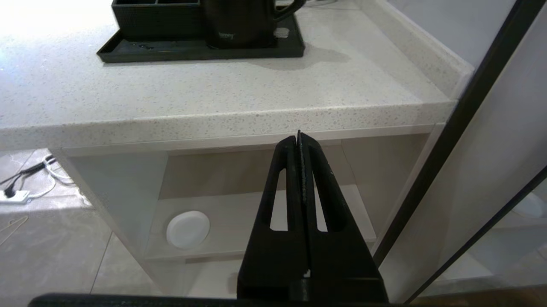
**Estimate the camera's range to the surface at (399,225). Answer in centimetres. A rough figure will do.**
62 cm

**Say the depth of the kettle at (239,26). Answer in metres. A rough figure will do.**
0.46 m

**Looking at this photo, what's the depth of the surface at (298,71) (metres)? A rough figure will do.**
0.44 m

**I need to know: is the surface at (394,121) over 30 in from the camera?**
no

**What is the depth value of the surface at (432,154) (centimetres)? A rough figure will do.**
47 cm

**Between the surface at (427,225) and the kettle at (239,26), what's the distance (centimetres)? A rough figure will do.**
51 cm

